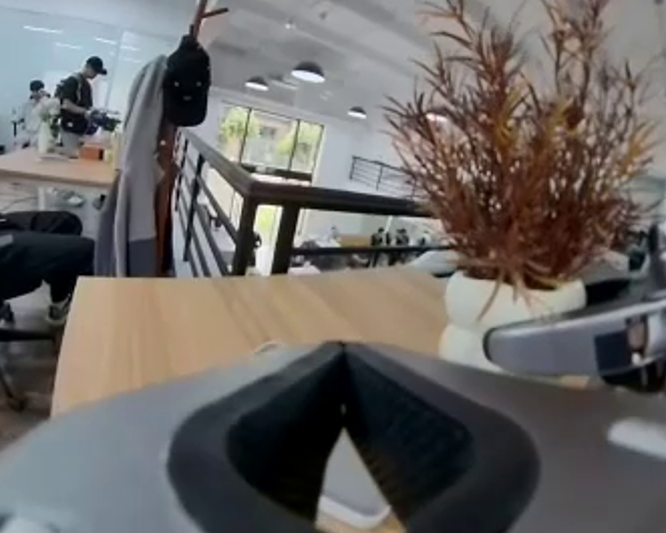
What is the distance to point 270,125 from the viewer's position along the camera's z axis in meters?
6.341

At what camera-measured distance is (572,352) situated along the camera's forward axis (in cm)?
13.9

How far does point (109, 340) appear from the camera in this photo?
514mm

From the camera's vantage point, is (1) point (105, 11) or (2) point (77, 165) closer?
(2) point (77, 165)

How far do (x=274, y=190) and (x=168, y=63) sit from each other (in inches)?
21.20

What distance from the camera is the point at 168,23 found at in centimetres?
341.8

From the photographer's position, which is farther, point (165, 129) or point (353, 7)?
point (353, 7)

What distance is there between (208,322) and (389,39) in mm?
6178

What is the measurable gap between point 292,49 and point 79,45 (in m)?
4.383

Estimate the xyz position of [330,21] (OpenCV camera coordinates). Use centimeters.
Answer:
(-3.7, -446.7, 439.4)

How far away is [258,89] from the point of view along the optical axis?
5.968m

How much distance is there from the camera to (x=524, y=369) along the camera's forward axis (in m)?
0.158

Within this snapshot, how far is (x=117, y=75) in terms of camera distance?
3.561 metres

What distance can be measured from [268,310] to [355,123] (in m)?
6.759

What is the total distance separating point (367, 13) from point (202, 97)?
4933 millimetres

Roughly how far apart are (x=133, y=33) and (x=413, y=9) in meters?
4.585

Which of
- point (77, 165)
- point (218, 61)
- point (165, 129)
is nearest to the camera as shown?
point (165, 129)

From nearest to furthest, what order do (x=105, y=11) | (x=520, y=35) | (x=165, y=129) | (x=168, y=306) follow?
(x=168, y=306) → (x=165, y=129) → (x=105, y=11) → (x=520, y=35)

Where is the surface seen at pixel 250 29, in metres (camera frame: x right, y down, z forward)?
(-1.801, -4.939, 5.015)

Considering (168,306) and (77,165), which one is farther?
(77,165)

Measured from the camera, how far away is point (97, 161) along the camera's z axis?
166.2 centimetres

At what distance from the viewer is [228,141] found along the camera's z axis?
20.868 feet

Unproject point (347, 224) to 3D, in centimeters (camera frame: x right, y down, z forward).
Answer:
(35.6, -104.1, 749.6)
